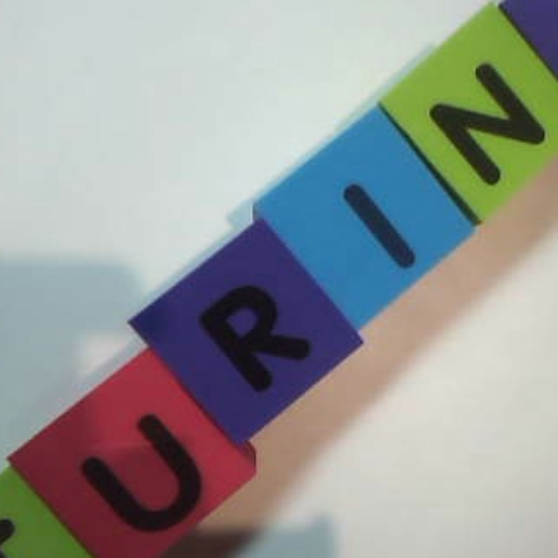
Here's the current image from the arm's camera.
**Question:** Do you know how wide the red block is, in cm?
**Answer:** approx. 5.0 centimeters

